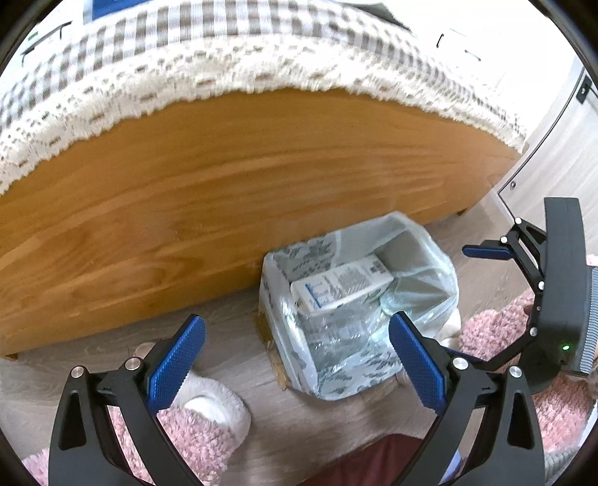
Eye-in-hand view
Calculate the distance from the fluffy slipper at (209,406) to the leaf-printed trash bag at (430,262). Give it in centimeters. 41.5 centimeters
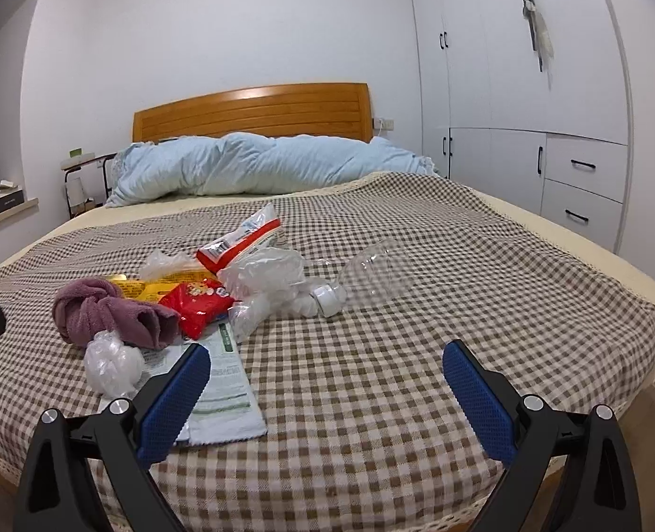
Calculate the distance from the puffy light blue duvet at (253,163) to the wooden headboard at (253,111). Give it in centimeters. 116.6 centimeters
